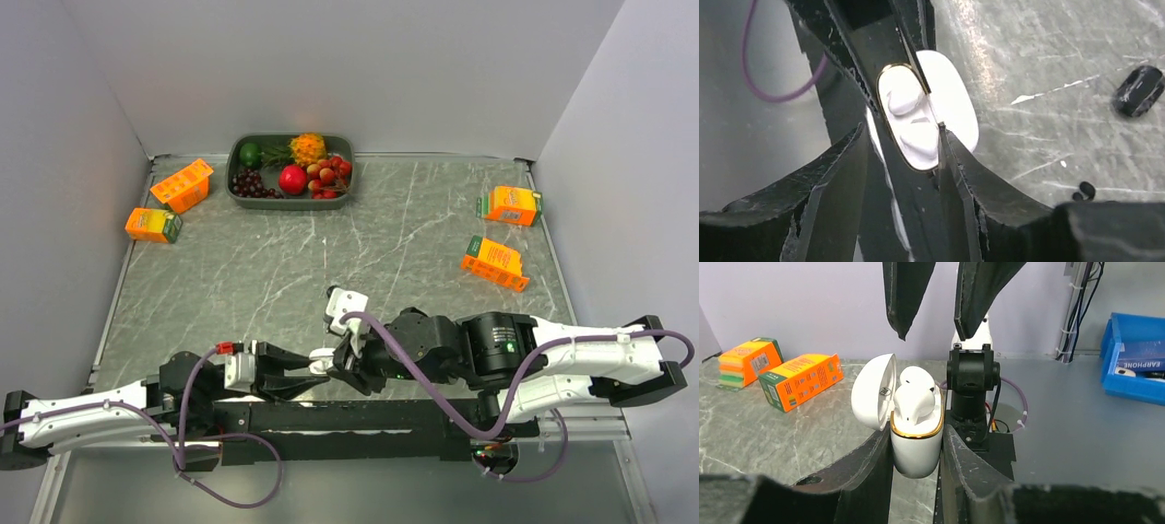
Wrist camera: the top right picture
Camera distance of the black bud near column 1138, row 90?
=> Approximately 42.7 centimeters.
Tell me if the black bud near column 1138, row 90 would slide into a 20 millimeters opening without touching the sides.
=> no
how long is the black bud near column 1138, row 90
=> I make the black bud near column 1138, row 90 about 6.7 centimeters.
